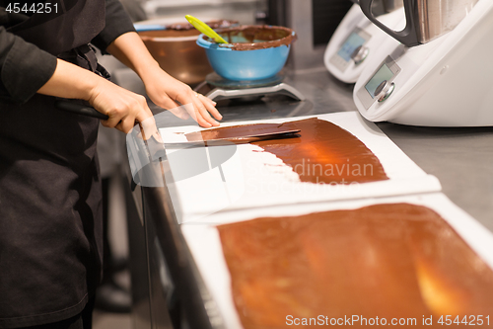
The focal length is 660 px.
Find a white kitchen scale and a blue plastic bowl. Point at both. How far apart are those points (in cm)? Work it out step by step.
White kitchen scale: pixel (247, 88), depth ≈ 136.0 cm
Blue plastic bowl: pixel (248, 51), depth ≈ 131.8 cm
Gap across the image ≈ 6.8 cm
Depth gap = 136.0 - 131.8 = 4.2 cm
Total distance = √(gap across the image² + depth gap²) = √(6.8² + 4.2²) = 8.0 cm
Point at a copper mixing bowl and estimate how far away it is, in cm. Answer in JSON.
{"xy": [180, 50], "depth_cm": 143.7}
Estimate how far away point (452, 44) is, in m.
1.081
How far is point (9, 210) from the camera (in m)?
1.054
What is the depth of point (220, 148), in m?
1.121
